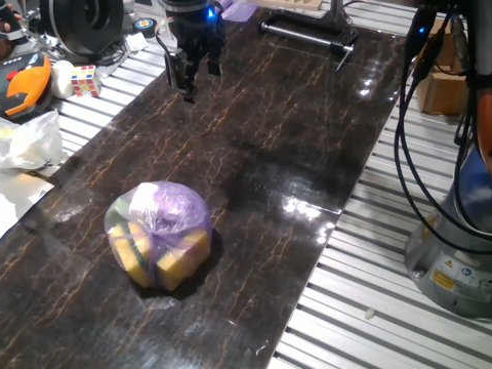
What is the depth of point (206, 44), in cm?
78.1
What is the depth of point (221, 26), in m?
0.804
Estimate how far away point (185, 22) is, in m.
0.703
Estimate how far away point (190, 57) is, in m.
0.753
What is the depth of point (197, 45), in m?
0.752
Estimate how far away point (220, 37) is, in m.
0.817
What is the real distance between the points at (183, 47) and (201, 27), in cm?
4.4
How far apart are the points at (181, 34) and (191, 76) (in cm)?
7.1
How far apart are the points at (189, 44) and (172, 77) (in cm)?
5.9
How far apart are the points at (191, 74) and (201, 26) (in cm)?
8.4
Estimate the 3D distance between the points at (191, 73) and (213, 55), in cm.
8.8
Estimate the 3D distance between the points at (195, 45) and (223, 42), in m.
0.091
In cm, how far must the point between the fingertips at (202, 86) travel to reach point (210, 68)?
4.5
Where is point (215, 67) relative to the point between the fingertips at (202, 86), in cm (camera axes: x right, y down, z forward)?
2.2, -3.8, 1.3
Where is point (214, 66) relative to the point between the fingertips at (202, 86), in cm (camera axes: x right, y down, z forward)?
2.0, -3.9, 1.3
